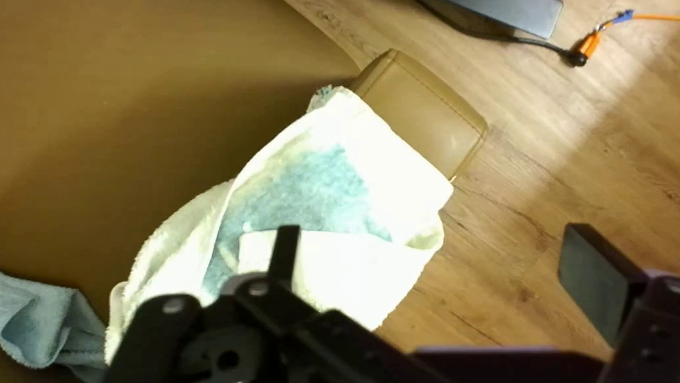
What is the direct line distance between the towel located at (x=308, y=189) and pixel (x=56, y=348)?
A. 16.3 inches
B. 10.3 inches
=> A
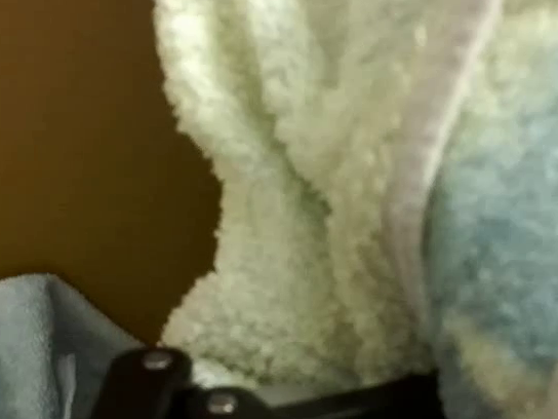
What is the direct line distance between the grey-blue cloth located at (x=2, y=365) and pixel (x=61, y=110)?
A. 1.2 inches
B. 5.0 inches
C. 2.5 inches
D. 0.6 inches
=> B
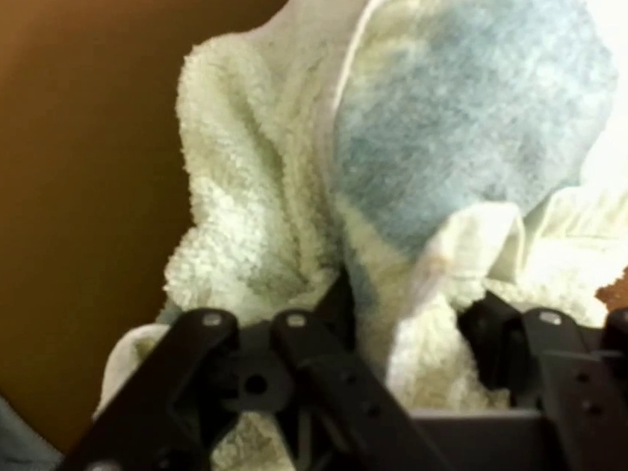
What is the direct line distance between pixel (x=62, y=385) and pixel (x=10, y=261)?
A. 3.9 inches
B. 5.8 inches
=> A
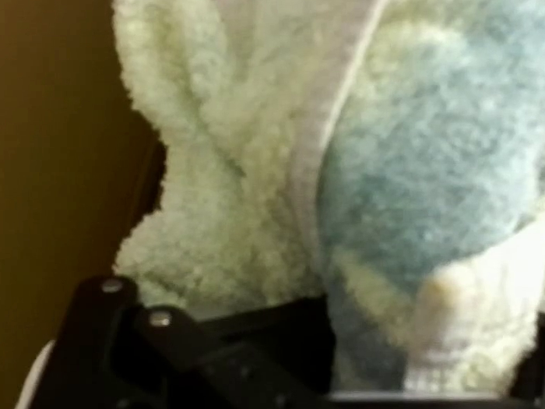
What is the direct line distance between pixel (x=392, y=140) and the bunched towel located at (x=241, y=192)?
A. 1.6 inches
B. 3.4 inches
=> A
